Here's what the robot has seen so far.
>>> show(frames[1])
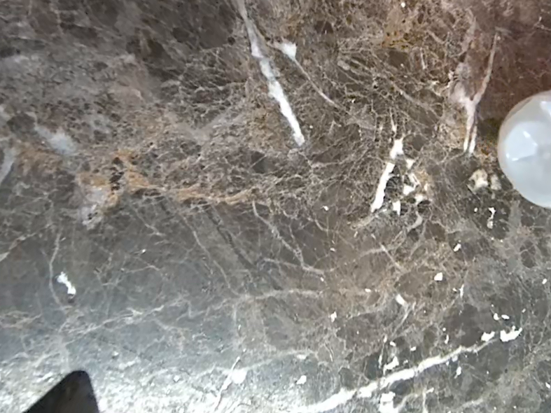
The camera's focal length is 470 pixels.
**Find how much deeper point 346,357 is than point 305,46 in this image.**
4.1 centimetres

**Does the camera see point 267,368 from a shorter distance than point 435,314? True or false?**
True

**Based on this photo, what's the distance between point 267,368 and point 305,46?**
14.2 centimetres

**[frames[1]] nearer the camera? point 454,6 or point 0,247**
Point 0,247

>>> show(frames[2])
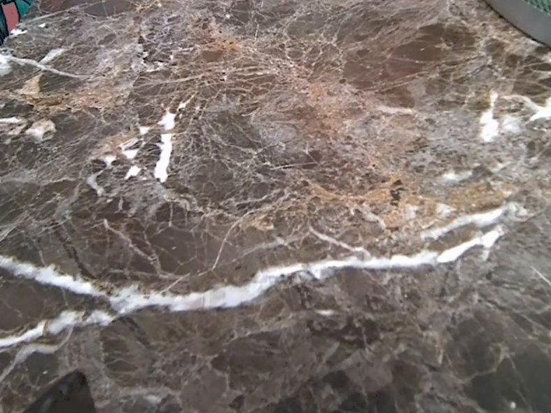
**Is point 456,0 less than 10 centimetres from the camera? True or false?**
False

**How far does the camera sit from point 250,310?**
18.1 centimetres

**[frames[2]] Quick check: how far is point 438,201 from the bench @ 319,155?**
5.5 centimetres

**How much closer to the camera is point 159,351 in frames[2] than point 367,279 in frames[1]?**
7.0 centimetres

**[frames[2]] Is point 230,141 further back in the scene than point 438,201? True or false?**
True

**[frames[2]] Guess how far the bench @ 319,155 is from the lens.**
20.8 centimetres

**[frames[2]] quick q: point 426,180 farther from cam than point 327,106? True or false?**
False

